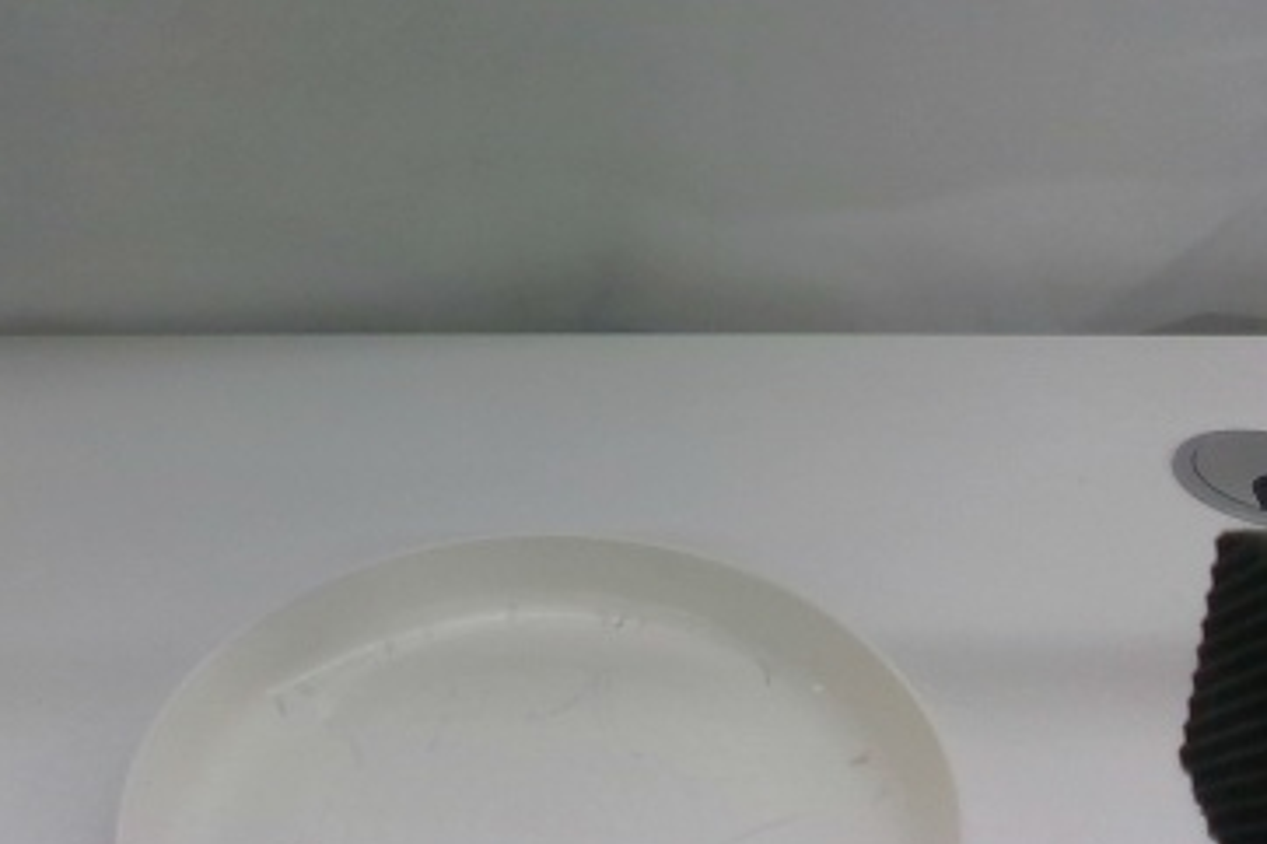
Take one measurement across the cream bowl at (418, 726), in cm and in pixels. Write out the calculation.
Real size ≈ 17.8 cm
Edges: (173, 700), (918, 700)
Size in pixels = 918 − 173 = 745 px
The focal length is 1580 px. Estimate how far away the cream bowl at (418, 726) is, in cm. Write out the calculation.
Distance = focal length × real size ÷ size in pixels = 1580 × 17.8 ÷ 745 = 37.8 cm
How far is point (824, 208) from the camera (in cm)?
61.5
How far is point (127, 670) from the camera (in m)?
0.424
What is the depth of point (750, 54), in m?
0.588
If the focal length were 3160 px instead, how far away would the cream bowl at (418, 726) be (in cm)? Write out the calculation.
Distance = focal length × real size ÷ size in pixels = 3160 × 17.8 ÷ 745 = 75.5 cm
